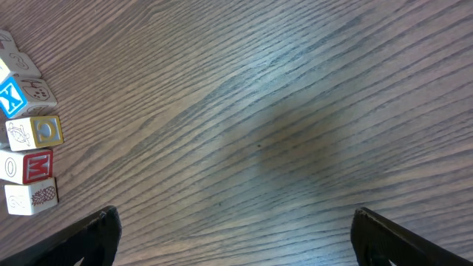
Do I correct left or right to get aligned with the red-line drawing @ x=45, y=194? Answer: Left.
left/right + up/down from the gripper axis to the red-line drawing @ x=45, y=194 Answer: 19.7 cm to the left; 9.1 cm down.
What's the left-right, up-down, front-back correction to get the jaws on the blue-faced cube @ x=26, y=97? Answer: 19.3 cm to the left; 0.9 cm up; 14.0 cm forward.
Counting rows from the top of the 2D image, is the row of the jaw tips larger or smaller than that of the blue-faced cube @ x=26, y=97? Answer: Larger.
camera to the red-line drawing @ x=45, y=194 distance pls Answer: 24.7 cm.
